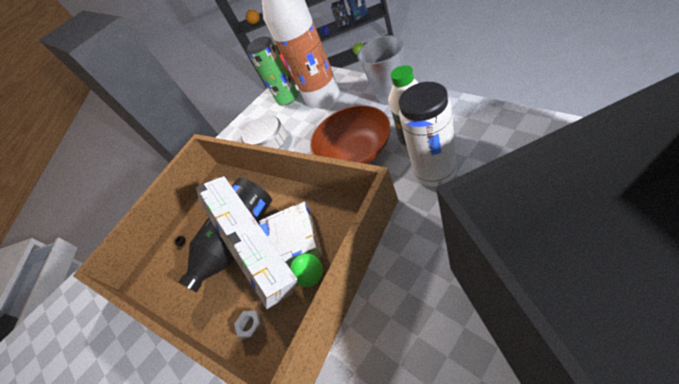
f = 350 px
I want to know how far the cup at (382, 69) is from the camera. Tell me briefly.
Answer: It's 0.570 m away.
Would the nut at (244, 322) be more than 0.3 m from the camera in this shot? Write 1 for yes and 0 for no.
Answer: 1
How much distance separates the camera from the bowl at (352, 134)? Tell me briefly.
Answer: That's 0.619 m.
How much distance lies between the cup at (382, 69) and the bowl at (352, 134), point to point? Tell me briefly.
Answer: approx 0.121 m
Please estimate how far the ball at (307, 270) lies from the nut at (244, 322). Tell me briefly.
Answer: About 0.114 m, straight-line.
